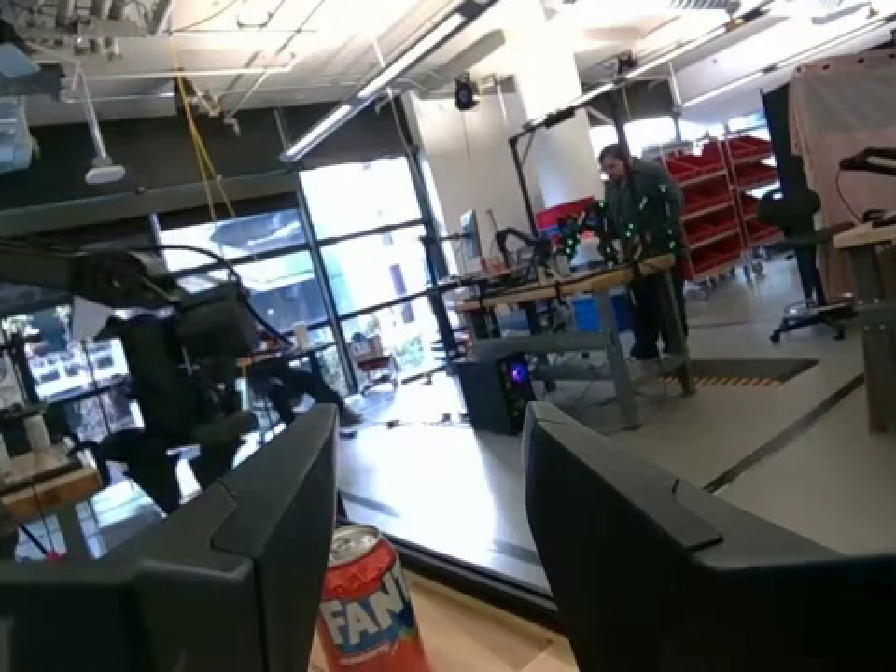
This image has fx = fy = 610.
Your fingertips get to the can at column 368, row 626 if you move the hand 2.0 centimeters to the left, 23.3 centimeters down and 18.2 centimeters forward.
